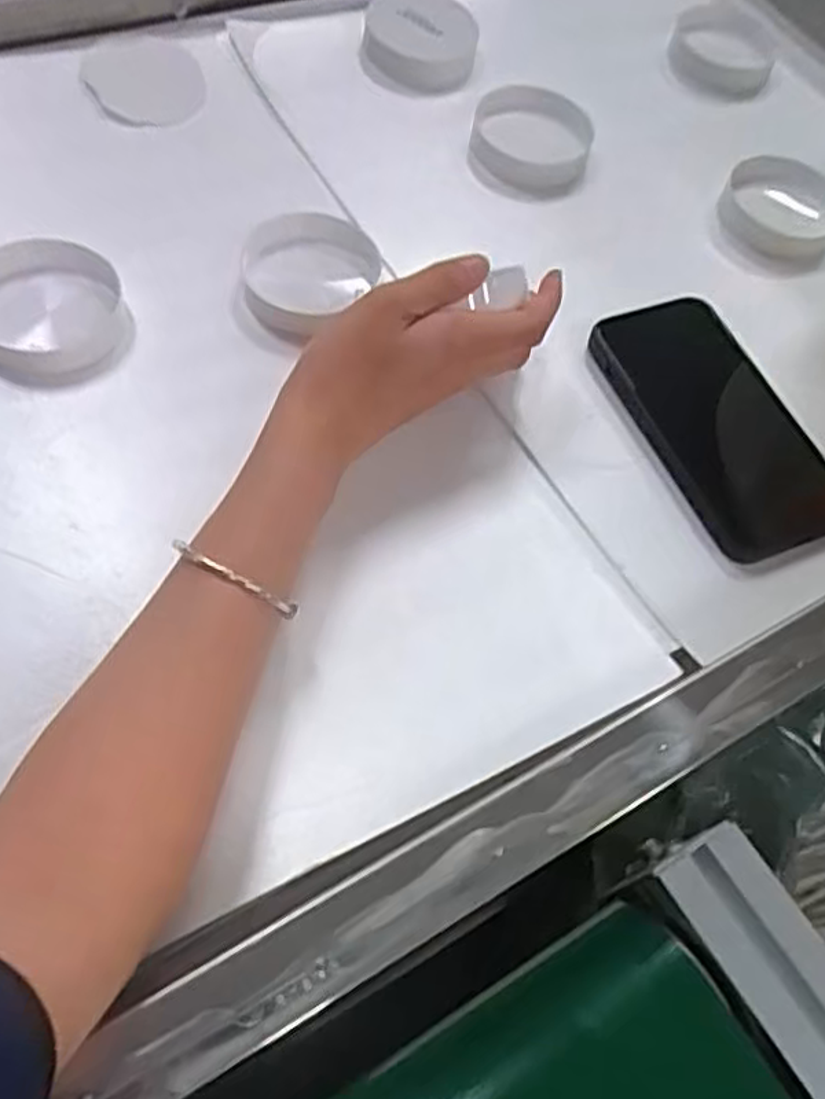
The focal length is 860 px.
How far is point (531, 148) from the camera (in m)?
0.533
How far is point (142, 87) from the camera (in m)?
0.524
